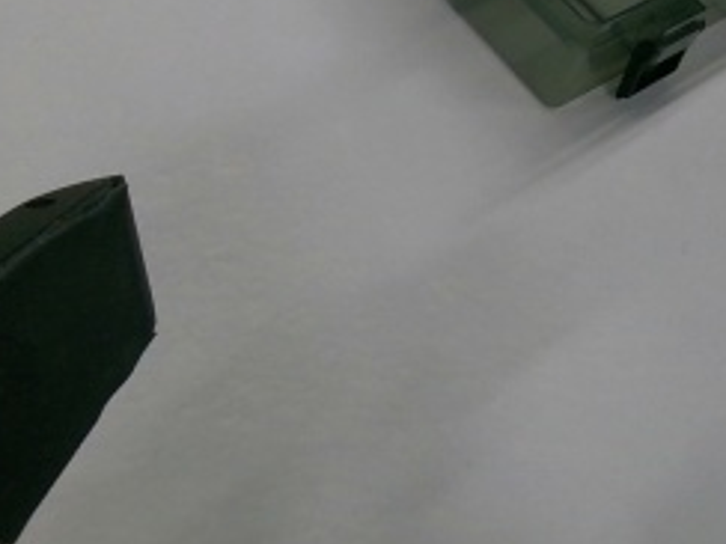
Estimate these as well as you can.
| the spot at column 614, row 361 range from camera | 7.0 in |
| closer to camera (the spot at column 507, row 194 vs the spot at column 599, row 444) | the spot at column 599, row 444 |
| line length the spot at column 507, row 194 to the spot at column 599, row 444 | 3.1 in |
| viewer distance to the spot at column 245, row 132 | 8.1 in |
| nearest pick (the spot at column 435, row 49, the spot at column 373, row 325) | the spot at column 373, row 325 |
